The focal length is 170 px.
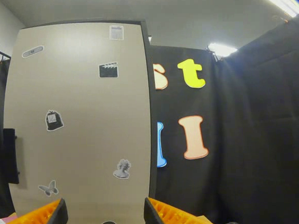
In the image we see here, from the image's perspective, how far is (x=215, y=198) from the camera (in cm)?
92.6

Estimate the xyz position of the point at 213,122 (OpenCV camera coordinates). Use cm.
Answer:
(46.4, 7.4, 111.9)

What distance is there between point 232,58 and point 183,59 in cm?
44.4

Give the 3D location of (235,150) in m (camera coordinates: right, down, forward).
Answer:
(0.590, 0.259, 0.967)

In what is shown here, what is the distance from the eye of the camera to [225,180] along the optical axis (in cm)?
93.5

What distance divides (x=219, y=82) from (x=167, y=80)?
45.0cm

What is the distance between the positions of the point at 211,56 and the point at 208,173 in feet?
3.840

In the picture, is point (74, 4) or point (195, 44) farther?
point (195, 44)

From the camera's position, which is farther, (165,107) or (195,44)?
(195,44)

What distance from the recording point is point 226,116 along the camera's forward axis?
1122 millimetres

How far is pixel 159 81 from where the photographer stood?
1.195m

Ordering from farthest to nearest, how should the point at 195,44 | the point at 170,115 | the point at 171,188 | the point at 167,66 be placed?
the point at 195,44
the point at 167,66
the point at 170,115
the point at 171,188

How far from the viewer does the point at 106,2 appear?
121.8 centimetres

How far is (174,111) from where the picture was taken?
1.099 m

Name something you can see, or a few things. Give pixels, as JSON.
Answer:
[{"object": "cabinet door", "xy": [83, 139]}]

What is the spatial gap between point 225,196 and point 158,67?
45.21 inches

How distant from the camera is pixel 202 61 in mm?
1391

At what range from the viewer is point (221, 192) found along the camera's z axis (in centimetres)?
91.7
